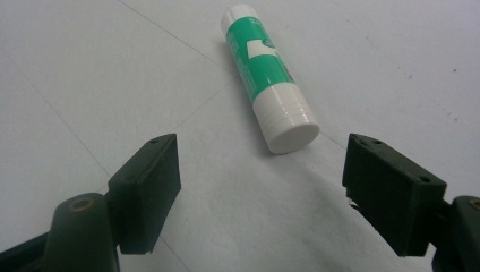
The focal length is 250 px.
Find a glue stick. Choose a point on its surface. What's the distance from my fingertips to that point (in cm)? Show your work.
Where the fingertips would meet: pixel (259, 150), depth ≈ 11.2 cm
Glue stick: pixel (289, 125), depth ≈ 10.8 cm
Ahead = object depth − fingertip depth = 10.8 − 11.2 = -0.4 cm
Right of the fingertips ≈ 1.3 cm
Down from the fingertips ≈ -1.1 cm
Total distance = √(ahead² + right² + down²) = √((-0.4)² + 1.3² + (-1.1)²) = 1.7 cm
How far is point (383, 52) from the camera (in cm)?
16.3
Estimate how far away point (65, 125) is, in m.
0.143
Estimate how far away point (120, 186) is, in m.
0.062
